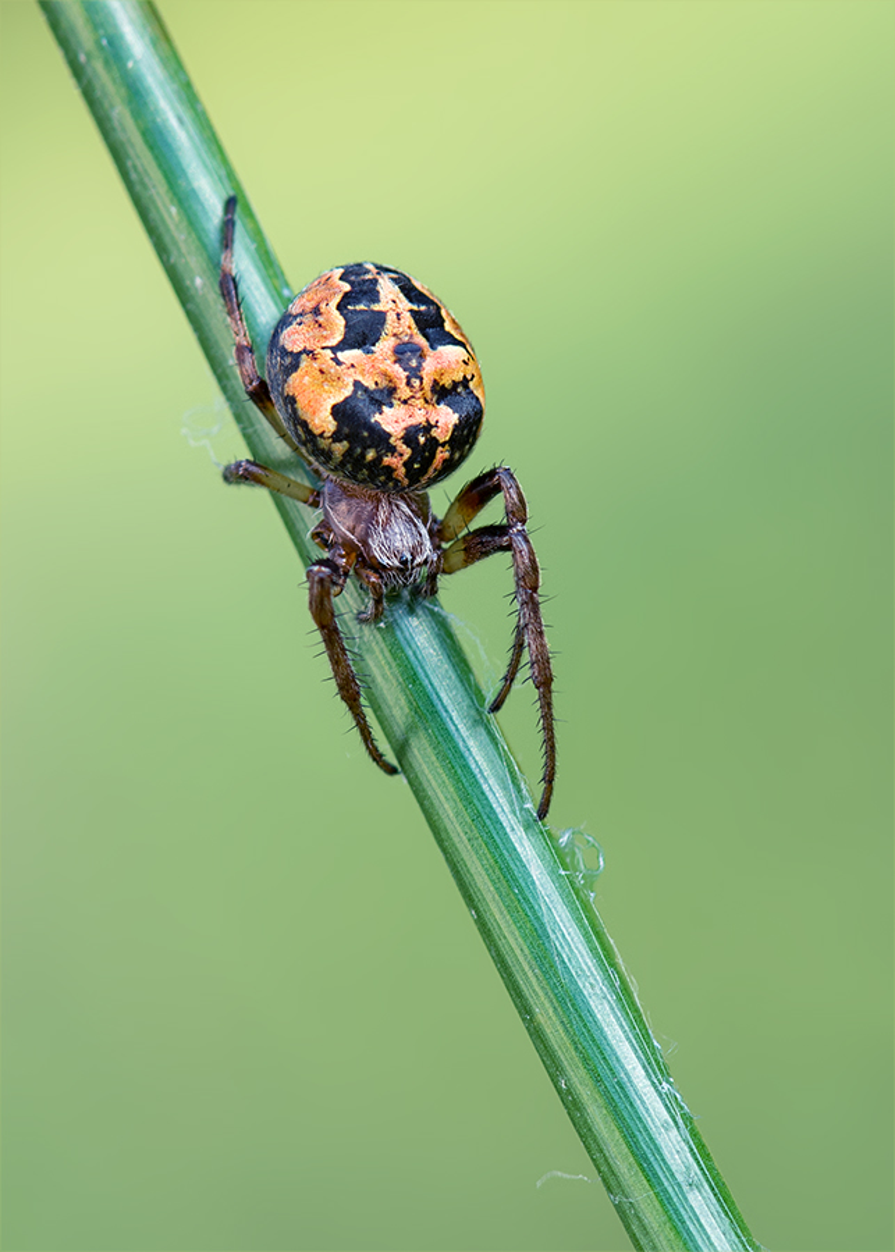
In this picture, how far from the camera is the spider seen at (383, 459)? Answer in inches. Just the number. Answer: 1.7
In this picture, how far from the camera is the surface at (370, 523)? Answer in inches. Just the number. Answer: 1.8
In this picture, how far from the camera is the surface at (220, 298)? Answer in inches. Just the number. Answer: 1.5
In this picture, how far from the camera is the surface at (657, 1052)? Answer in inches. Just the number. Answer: 1.4
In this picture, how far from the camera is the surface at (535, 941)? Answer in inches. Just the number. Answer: 1.4
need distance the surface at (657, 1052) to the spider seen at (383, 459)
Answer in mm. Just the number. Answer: 18
